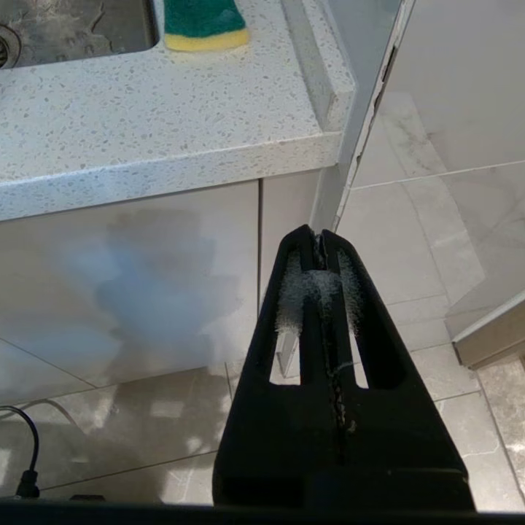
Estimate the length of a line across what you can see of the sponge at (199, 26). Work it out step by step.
True size ~ 5.8 cm
Edge pixels: (163, 26), (246, 26)
Size in the image = 246 - 163 = 83 px
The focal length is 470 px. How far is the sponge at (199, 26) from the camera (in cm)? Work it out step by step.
Depth = focal length * true size / size in the image = 470 * 5.8 / 83 = 32.8 cm
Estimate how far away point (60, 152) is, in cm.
30.3
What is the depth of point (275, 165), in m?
0.326
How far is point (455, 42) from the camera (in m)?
0.239
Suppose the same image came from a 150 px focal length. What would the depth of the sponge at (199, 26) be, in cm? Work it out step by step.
Depth = focal length * true size / size in the image = 150 * 5.8 / 83 = 10.5 cm
